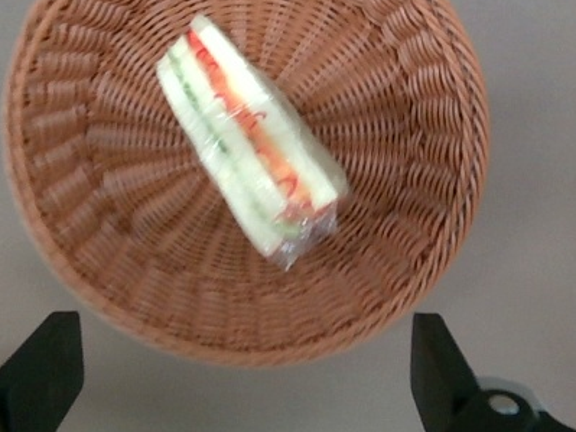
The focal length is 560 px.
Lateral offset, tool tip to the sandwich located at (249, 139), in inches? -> Left by 0.4 inches.
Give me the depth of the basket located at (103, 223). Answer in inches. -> 15.2 inches.
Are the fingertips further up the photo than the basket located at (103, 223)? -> No.
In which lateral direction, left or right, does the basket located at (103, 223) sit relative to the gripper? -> Left.
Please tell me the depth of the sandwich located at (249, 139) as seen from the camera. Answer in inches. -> 11.4 inches.
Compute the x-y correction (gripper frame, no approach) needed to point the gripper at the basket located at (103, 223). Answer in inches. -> Left by 4.6 inches, down by 1.6 inches.
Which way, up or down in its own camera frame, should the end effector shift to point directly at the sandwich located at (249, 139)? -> Up.
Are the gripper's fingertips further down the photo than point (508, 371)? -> No.
